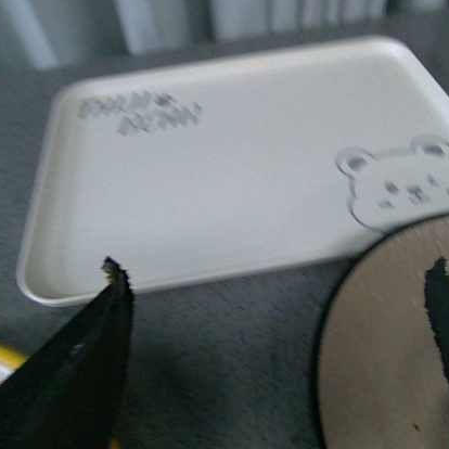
**Calculate the gripper-frame translation, excluding approach, that aligns the gripper with the beige plate at 383,392. Use cm.**
right: 6.9, then down: 13.0

**how far ahead along the gripper direction is the beige plate at 383,392
Use cm. Just the number.**
6.4

